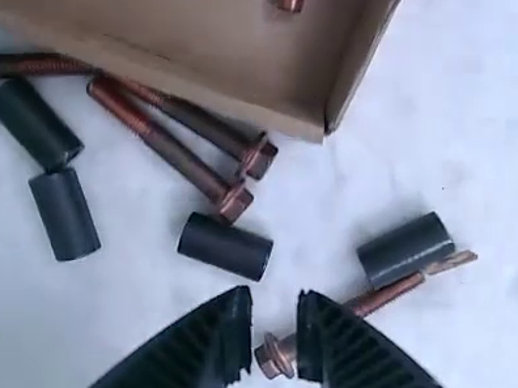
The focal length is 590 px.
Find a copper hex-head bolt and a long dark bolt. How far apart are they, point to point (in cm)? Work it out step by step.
Copper hex-head bolt: pixel (255, 153), depth ≈ 21.3 cm
Long dark bolt: pixel (232, 199), depth ≈ 21.5 cm
Offset across the image ≈ 1.9 cm
Depth offset = 21.5 − 21.3 = 0.2 cm
Total distance = √(offset across the image² + depth offset²) = √(1.9² + 0.2²) = 1.9 cm
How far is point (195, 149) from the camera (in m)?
0.224
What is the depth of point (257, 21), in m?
0.208
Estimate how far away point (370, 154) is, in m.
0.224
